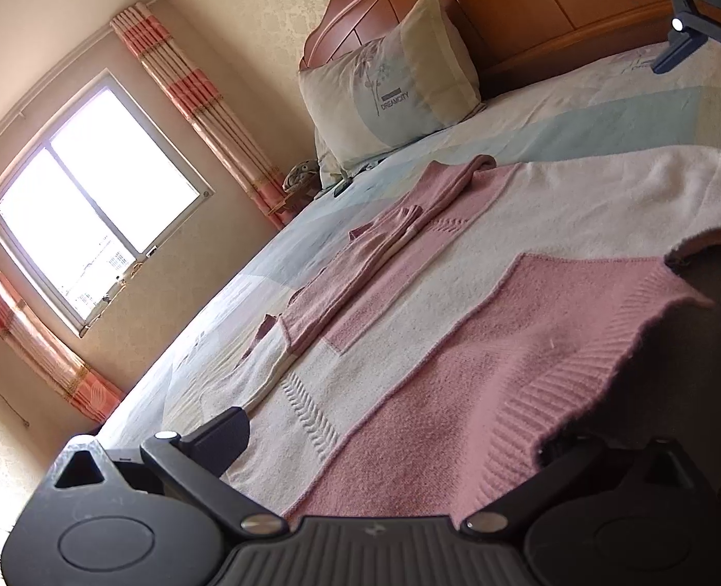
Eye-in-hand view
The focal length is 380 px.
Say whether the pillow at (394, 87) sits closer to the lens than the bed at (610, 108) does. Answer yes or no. no
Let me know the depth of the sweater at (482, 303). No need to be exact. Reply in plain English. 10 inches from the camera.
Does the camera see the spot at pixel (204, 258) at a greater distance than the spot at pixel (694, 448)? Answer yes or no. yes
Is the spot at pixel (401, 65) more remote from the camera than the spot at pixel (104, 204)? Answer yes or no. no
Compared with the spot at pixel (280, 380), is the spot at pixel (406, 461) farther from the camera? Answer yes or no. no
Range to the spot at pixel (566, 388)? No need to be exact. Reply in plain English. It's about 4 inches away.
